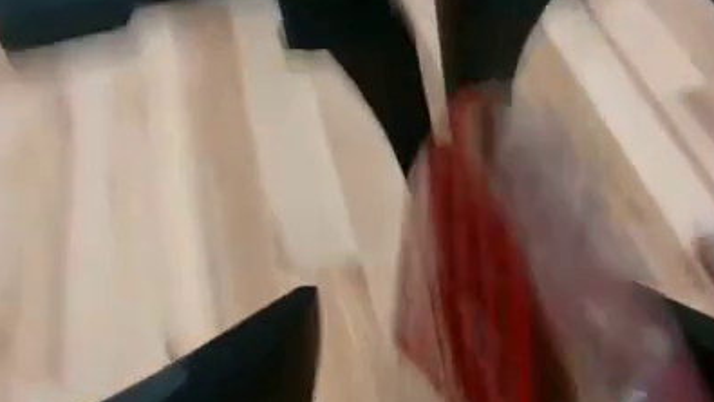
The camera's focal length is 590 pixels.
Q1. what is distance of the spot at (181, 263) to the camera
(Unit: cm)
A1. 33.8

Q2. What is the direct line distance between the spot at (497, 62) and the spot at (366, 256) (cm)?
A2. 20.2

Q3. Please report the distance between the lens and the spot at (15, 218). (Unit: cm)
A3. 36.2

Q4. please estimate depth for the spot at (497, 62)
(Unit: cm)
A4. 14.8

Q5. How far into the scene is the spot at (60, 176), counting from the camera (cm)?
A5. 37.9

